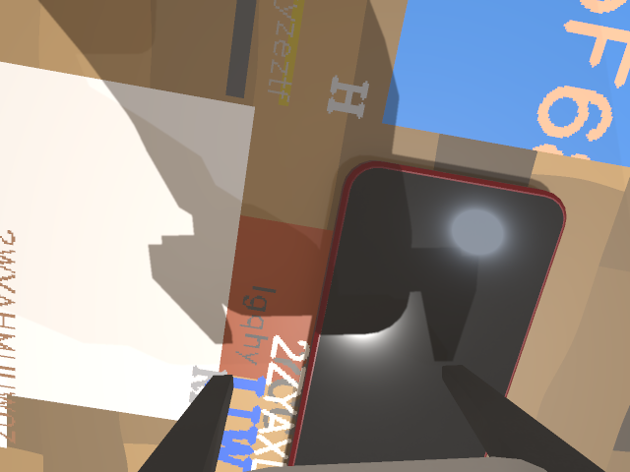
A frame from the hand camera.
[request] Say the depth of the phone @ <419, 310>. (in centimeters) Round it. Don't use digits.
[reply] fourteen centimetres
[request] Point <454, 9> and point <76, 371>: which of them is farther from the lens?
[reply] point <76, 371>
[request] Which is nearer to the camera, would you say: point <97, 63> or point <244, 454>?
[reply] point <97, 63>
[request] What's the depth to point <145, 400>? (in centimeters) Round it. Don't use digits.
[reply] sixteen centimetres
